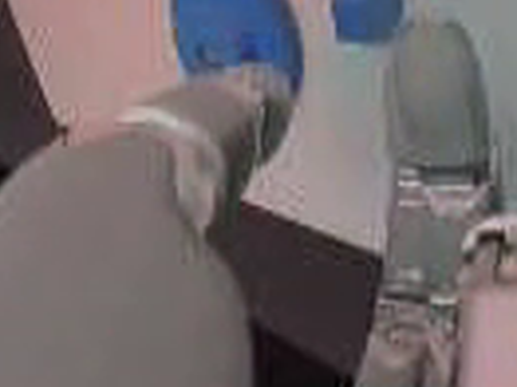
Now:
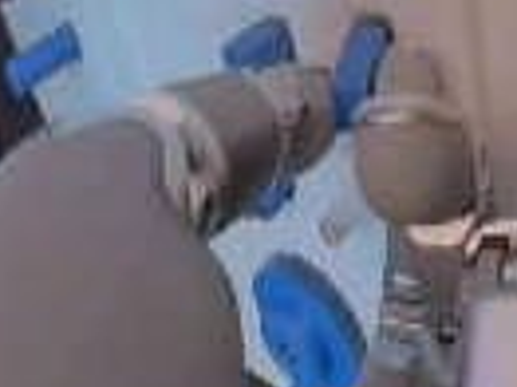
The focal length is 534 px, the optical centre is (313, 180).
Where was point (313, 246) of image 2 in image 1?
out of view
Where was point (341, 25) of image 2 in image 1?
out of view
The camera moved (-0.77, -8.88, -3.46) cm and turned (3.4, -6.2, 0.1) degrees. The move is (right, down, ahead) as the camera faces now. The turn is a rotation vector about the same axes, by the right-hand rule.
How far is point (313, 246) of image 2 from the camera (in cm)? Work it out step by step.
Same point in image 1: out of view, so can't triangulate
Estimated depth ≈ 21.8 cm
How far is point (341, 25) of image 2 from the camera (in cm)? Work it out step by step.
Same point in image 1: out of view, so can't triangulate
Estimated depth ≈ 14.3 cm
